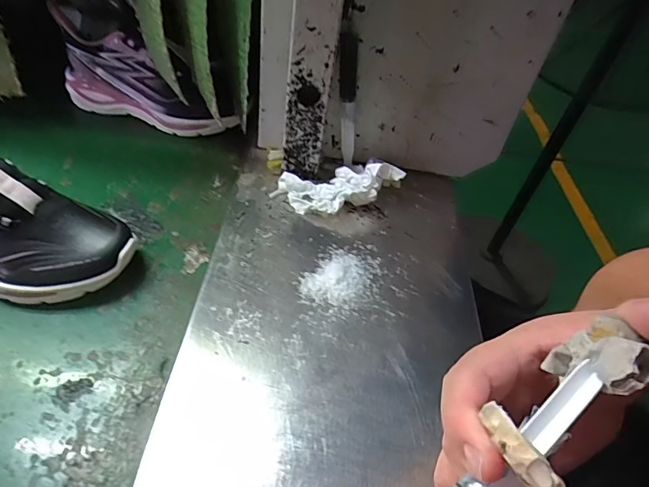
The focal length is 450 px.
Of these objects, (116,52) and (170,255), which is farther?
(116,52)

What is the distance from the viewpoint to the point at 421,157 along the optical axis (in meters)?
0.502

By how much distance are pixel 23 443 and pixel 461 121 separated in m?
0.458

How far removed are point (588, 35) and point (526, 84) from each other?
517 millimetres

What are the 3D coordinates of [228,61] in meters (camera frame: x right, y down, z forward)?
(-0.099, -0.189, 0.462)

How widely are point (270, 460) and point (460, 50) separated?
1.201ft

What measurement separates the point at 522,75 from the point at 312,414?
360 mm

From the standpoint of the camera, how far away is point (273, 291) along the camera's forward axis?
37.5 cm

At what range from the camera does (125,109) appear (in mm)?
535

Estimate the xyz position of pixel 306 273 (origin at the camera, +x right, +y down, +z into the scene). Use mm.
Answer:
(-16, 26, 388)

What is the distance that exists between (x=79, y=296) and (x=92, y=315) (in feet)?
0.061

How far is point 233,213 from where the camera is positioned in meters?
0.428

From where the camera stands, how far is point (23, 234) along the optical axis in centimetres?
34.9

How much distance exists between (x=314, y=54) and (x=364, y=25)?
5.8 centimetres

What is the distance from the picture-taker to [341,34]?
0.383 m

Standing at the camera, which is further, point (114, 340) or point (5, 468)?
point (114, 340)

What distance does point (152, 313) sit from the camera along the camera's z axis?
0.377 meters

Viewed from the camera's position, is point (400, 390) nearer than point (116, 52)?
Yes

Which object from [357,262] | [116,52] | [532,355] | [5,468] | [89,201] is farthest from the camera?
[116,52]

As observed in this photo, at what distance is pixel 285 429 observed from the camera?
0.976 feet

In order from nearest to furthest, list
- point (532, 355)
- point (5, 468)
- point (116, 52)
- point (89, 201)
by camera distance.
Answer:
point (532, 355) < point (5, 468) < point (89, 201) < point (116, 52)

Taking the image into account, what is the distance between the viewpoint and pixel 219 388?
12.30 inches

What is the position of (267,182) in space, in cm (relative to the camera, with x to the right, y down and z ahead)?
(-5.9, -6.4, 46.6)
